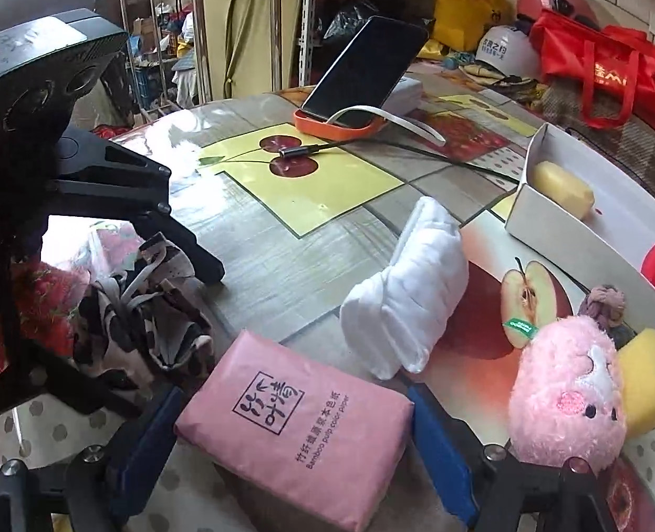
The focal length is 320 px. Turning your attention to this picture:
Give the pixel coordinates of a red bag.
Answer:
(607, 74)

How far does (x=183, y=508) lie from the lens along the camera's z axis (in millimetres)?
82

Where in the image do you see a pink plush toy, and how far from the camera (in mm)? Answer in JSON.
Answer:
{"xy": [565, 395], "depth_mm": 85}

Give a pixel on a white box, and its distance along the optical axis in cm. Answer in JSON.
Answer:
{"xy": [528, 210], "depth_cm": 18.3}

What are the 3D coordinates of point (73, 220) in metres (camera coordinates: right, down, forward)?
(-0.190, -0.041, 0.189)

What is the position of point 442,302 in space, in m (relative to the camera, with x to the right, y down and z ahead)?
(0.045, 0.013, 0.121)

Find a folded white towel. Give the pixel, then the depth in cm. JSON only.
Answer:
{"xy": [409, 290], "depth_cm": 11.5}

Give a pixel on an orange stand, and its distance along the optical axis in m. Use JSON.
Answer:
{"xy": [334, 127], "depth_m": 0.264}

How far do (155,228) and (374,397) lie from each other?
119mm

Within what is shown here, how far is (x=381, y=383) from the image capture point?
0.414 feet

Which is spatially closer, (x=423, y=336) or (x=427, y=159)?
(x=423, y=336)

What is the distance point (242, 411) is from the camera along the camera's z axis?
3.43 inches

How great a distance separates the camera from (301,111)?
28.5cm

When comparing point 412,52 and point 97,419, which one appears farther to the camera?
point 412,52

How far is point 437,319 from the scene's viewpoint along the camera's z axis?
11.8cm

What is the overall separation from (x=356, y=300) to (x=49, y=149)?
152 mm

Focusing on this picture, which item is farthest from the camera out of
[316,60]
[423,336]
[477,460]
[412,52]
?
[316,60]

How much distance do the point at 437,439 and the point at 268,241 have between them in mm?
139

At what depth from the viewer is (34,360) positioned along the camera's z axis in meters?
0.075

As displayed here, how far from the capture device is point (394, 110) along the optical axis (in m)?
0.314

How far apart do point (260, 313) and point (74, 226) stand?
0.166 m

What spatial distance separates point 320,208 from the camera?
206 mm

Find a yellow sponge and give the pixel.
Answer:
(646, 386)
